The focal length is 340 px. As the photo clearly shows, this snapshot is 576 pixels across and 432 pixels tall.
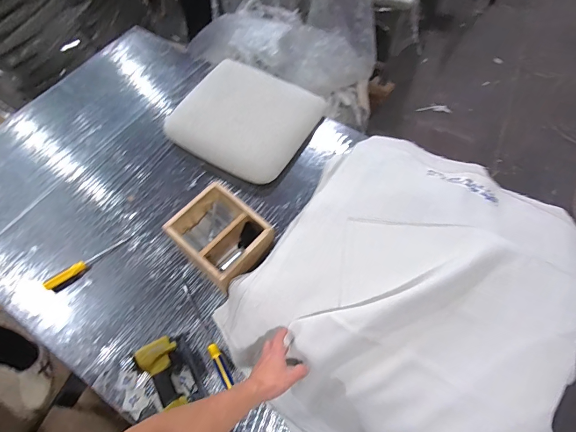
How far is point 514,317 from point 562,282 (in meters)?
0.147

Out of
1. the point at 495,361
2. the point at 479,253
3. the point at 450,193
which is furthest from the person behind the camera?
the point at 450,193

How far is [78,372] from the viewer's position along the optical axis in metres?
0.812

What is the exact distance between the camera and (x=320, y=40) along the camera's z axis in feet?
5.411

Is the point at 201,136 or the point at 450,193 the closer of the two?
the point at 450,193

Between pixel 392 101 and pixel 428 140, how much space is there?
0.362m

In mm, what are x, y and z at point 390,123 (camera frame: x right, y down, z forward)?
(668, -606, 2239)

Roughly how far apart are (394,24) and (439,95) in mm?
646

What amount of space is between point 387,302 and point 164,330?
0.566 m

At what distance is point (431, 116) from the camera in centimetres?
218.7

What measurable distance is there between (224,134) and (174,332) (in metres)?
0.593

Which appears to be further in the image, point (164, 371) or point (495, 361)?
point (164, 371)

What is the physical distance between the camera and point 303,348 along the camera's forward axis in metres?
0.663

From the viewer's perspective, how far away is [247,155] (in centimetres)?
104.1

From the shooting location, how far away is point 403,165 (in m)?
0.859

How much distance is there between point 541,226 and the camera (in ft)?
2.539

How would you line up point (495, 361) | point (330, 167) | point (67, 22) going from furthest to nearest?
point (67, 22) → point (330, 167) → point (495, 361)

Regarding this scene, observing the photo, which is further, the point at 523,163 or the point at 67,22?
the point at 523,163

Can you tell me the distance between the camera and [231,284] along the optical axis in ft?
2.663

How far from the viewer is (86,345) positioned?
0.844 meters

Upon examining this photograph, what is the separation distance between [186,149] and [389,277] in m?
0.749

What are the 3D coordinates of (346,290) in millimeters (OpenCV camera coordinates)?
(121, 154, 706)

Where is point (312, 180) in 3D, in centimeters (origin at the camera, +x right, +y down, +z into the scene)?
(7.6, -11.4, 108.5)
